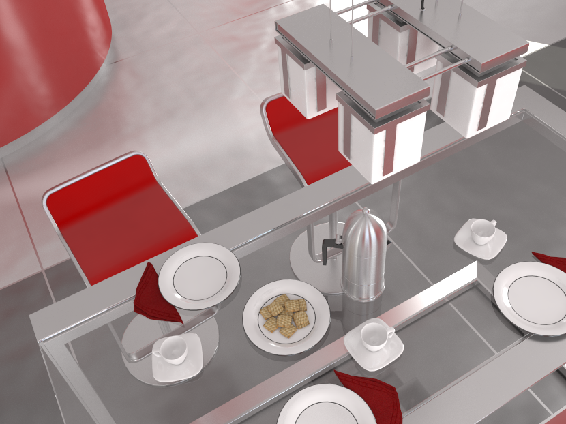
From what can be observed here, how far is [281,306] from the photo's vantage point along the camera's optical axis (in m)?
1.50

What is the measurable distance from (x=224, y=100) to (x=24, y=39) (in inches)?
45.5

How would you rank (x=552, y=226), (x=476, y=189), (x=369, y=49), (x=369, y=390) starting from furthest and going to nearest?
(x=476, y=189) > (x=552, y=226) > (x=369, y=390) > (x=369, y=49)

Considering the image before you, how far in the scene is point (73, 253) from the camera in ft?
6.62

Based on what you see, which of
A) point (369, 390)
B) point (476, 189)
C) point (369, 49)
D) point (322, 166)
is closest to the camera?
point (369, 49)

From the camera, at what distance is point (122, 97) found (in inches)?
150

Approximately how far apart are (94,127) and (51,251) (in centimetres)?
95

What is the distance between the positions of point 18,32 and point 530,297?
9.40 ft

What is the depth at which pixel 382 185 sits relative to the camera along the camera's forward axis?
177cm

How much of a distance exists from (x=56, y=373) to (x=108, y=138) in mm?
2322

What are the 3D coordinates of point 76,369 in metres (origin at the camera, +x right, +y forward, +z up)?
(-0.49, 1.44, -0.37)

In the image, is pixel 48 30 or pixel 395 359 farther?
pixel 48 30

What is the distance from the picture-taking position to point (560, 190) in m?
1.71

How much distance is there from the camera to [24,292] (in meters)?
2.85

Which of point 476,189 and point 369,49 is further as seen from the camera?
point 476,189

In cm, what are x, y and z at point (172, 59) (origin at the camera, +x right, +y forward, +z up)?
(-74, 406, 103)

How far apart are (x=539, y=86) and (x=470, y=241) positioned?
241cm

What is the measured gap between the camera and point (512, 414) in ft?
7.56

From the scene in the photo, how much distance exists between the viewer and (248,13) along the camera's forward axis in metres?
4.41

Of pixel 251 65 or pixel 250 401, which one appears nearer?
pixel 250 401

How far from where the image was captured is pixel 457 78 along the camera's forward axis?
39.0 inches

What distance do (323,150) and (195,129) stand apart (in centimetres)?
147

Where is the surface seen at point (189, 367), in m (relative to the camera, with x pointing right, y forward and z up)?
(-0.22, 1.41, -0.36)
